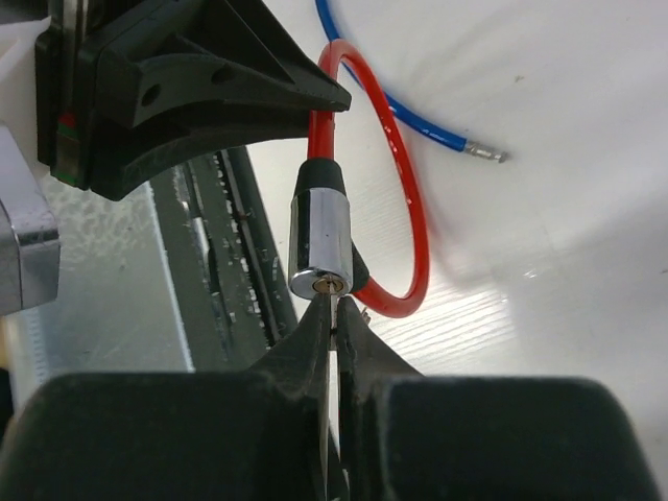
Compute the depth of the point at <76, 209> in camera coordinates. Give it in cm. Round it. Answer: 63 centimeters
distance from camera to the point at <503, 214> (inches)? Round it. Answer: 12 inches
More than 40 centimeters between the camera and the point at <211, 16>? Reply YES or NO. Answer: NO
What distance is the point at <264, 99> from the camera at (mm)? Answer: 171 millimeters
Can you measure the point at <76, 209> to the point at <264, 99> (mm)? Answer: 587 millimeters
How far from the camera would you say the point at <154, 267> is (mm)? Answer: 522 millimeters
